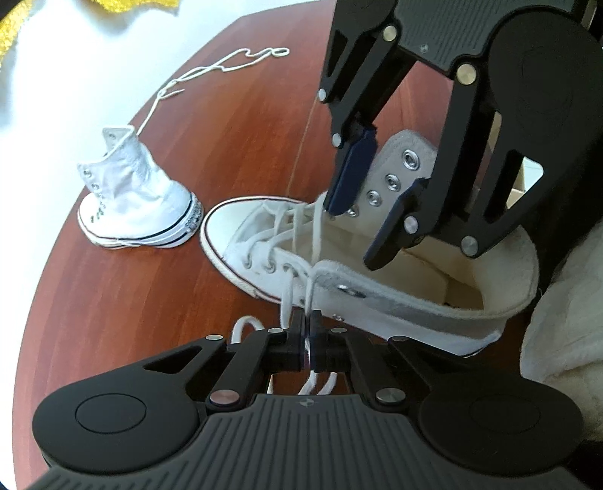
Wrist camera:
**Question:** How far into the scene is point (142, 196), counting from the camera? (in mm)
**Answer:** about 237 mm

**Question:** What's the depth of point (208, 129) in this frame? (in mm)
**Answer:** about 399 mm

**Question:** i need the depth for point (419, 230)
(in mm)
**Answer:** about 106 mm

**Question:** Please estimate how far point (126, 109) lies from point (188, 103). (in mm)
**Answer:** about 216 mm

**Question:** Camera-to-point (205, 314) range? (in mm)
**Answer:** about 242 mm

